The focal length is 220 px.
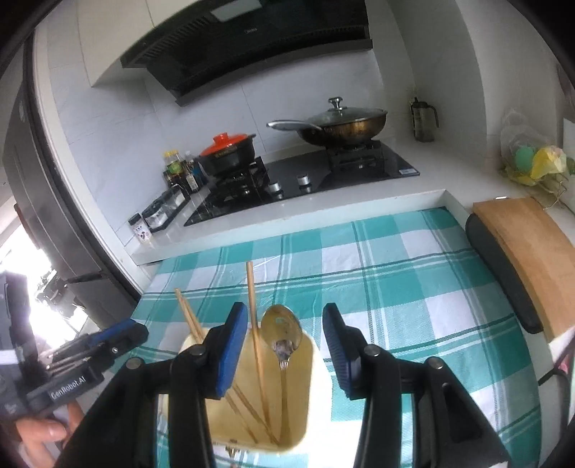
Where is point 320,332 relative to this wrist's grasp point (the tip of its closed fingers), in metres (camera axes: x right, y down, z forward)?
(0.056, 0.095, 0.201)

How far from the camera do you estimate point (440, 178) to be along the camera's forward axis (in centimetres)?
45.8

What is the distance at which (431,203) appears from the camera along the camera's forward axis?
446mm

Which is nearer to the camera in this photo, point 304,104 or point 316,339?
point 316,339

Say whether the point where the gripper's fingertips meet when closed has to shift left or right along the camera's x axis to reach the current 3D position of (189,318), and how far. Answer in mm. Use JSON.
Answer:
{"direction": "left", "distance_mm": 118}

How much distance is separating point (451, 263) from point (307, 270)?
0.294m

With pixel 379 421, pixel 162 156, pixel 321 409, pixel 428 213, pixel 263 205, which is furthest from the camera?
pixel 162 156

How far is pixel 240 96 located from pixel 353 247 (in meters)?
0.853

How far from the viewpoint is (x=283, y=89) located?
2.571 ft

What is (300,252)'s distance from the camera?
1.613 feet

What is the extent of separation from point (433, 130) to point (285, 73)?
0.670 m

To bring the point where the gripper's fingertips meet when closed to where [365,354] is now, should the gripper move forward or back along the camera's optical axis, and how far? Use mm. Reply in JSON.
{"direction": "back", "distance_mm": 54}

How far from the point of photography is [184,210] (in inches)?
33.34

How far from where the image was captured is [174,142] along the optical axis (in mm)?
965

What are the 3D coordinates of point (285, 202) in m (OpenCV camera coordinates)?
(0.004, -0.127, 0.595)

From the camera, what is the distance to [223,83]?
2.355ft

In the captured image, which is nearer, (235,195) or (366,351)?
(366,351)

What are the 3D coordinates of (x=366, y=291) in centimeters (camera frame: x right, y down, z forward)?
(14.4, 7.3, 36.0)

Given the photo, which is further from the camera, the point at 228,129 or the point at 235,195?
the point at 228,129

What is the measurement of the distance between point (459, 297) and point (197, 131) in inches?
46.51

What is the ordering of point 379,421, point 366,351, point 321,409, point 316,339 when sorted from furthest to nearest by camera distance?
1. point 316,339
2. point 321,409
3. point 366,351
4. point 379,421

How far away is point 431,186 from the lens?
44.0 cm

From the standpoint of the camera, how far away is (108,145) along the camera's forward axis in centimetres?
59.2

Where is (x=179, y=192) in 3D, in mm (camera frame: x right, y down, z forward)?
(-469, -256, 896)

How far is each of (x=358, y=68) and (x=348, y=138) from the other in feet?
1.593

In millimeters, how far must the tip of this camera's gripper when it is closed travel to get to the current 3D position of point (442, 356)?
264

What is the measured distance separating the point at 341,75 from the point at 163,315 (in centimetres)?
108.8
